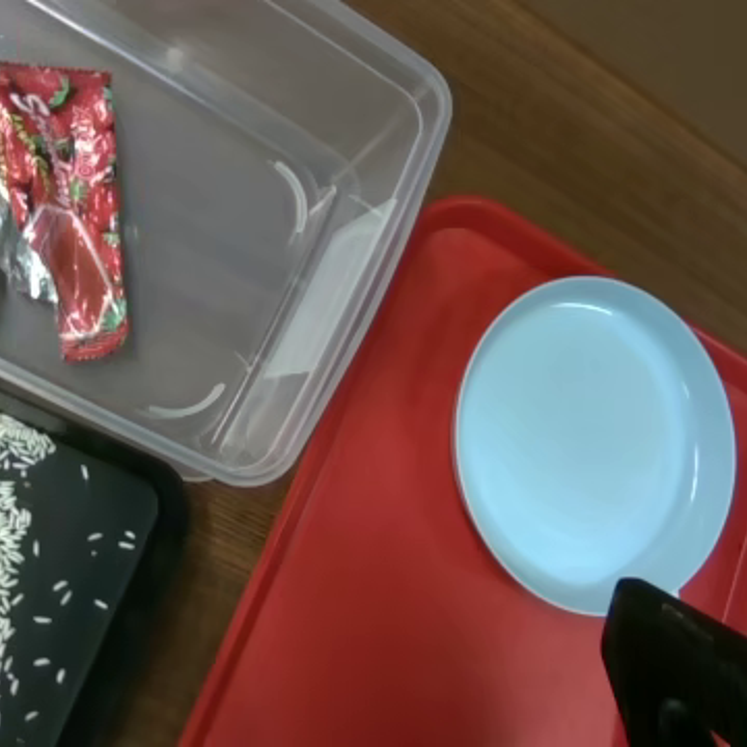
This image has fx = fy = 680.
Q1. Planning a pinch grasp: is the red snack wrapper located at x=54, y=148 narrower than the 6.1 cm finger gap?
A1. Yes

